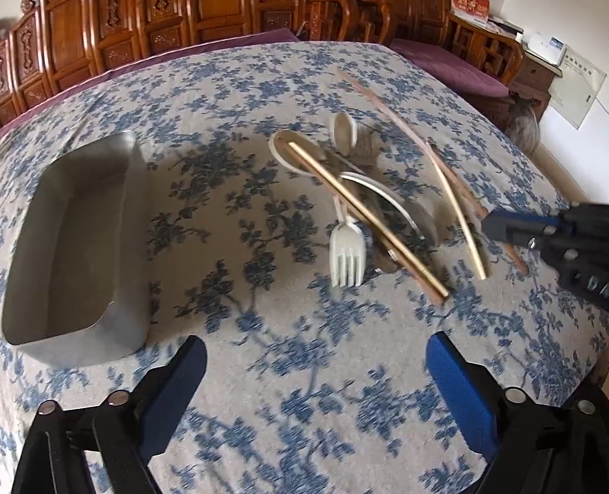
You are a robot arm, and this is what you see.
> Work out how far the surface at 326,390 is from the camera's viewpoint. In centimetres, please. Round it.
~17 cm
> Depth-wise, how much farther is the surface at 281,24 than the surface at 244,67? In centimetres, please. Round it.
~54 cm
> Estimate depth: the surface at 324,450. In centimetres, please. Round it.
~14 cm
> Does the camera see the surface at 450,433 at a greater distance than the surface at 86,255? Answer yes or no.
No
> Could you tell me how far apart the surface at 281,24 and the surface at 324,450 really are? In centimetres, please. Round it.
~140 cm
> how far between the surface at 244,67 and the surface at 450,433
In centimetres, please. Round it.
~59 cm
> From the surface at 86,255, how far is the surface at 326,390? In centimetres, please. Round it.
~24 cm
